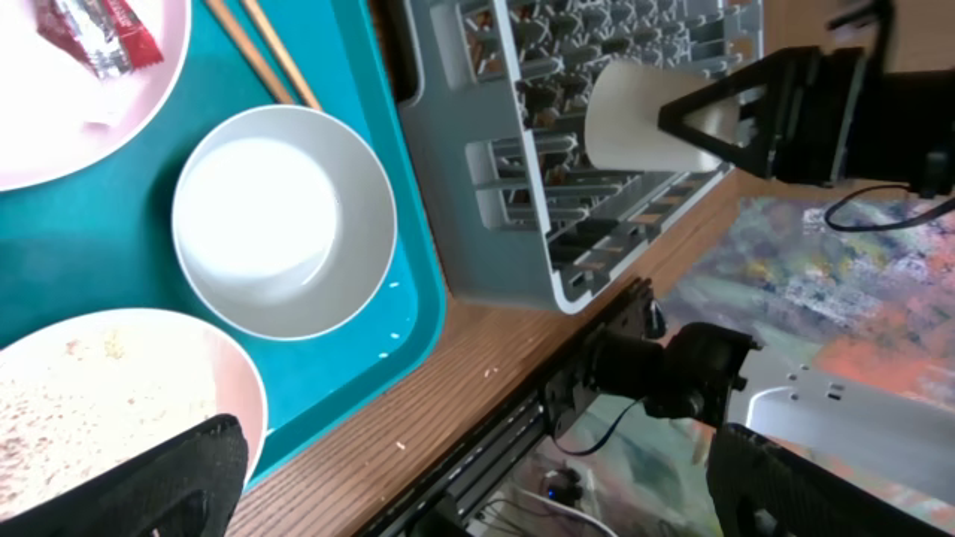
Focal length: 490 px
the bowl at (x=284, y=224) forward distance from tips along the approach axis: 19.7 cm
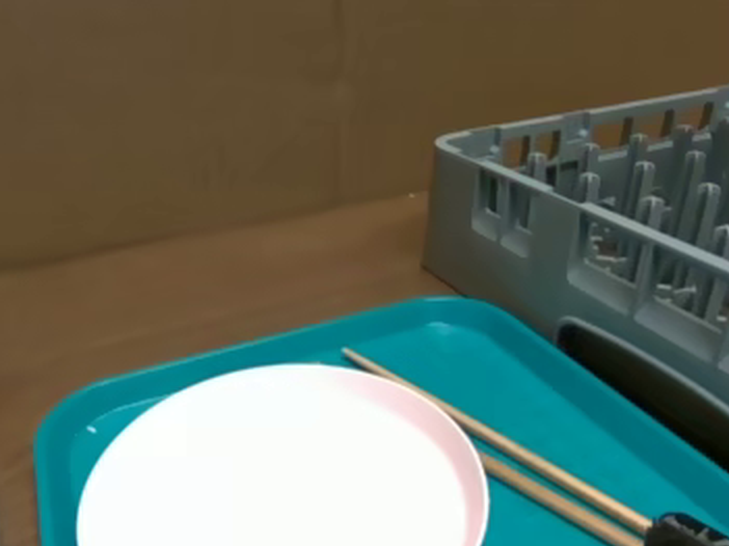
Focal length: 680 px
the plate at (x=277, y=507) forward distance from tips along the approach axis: 17.5 cm
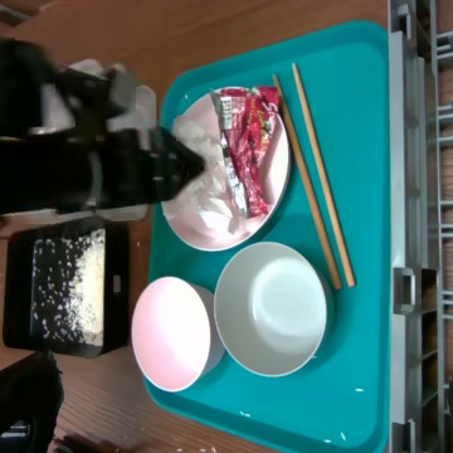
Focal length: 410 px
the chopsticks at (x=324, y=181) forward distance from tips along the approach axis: 30.9 cm
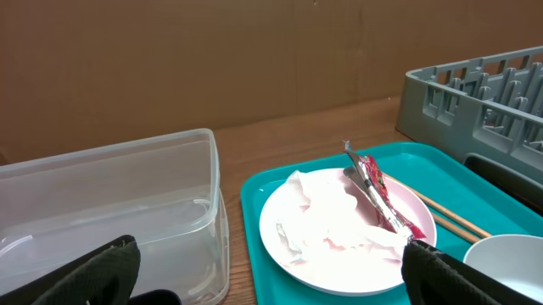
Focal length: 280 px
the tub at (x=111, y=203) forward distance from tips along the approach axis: 23.6 cm
